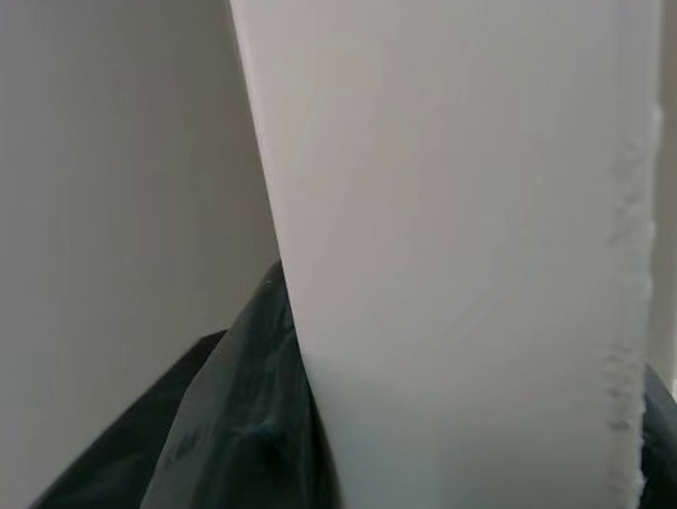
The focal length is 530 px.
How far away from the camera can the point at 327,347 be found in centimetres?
6.2

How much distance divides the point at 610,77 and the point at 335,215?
3.2 cm

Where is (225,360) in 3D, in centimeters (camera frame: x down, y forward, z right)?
(1.3, 6.4, -1.3)

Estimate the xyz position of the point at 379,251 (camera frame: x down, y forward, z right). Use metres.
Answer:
(0.000, 0.058, 0.005)

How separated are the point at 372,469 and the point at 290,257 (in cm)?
2.9

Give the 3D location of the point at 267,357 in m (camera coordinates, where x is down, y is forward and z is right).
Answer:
(0.012, 0.064, -0.009)

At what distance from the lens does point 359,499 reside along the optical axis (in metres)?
0.068

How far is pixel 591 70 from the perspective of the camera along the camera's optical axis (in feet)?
0.167

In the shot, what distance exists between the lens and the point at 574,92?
0.052 meters

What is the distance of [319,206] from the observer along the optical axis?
0.059 meters

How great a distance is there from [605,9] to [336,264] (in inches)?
1.48

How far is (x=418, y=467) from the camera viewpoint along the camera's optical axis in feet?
0.209

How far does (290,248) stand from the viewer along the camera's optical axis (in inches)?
2.39

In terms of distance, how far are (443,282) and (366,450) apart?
2.4 cm

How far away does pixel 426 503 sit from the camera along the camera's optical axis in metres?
0.065

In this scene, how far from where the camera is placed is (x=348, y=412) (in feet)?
0.208
